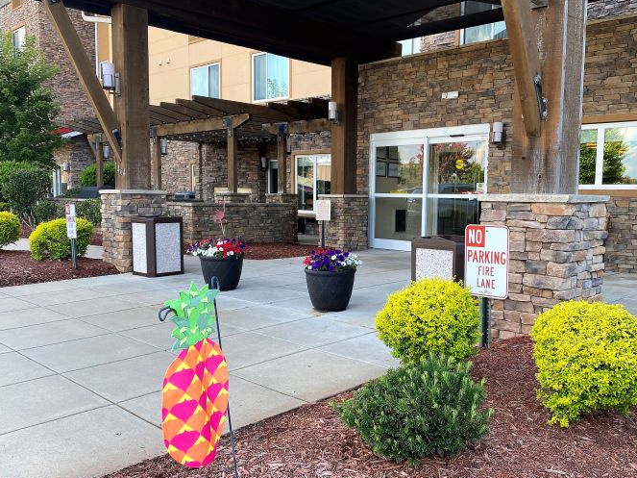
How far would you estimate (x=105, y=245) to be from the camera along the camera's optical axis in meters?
10.6

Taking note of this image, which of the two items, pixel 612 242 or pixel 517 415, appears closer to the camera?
pixel 517 415

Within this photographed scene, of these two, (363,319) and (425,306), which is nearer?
(425,306)

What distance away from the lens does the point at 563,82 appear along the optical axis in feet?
15.9

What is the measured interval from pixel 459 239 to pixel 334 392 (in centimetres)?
248

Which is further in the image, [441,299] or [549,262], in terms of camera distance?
[549,262]

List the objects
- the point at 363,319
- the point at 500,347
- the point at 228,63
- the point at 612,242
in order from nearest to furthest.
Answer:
1. the point at 500,347
2. the point at 363,319
3. the point at 612,242
4. the point at 228,63

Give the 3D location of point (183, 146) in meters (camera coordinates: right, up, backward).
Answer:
(-5.57, 3.80, -22.98)

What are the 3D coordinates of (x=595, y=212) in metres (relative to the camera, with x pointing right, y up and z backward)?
(2.60, 0.25, -5.11)

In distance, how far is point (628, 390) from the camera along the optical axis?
2.94 m

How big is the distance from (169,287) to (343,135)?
21.7ft

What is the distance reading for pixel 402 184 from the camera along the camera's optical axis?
43.6 ft

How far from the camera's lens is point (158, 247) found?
31.3 ft

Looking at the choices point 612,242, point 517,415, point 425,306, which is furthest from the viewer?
point 612,242

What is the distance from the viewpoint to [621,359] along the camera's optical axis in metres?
2.84

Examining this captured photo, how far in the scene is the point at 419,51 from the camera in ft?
45.6

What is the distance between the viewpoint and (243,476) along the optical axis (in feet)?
9.03

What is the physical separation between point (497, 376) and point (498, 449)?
1.04 m

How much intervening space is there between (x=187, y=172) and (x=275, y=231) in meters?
8.63

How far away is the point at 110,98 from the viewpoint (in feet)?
71.4

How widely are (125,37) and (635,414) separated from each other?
940cm

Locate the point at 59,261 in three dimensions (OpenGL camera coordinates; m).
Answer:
(-4.84, -0.41, -10.52)

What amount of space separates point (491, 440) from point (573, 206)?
2.55 meters
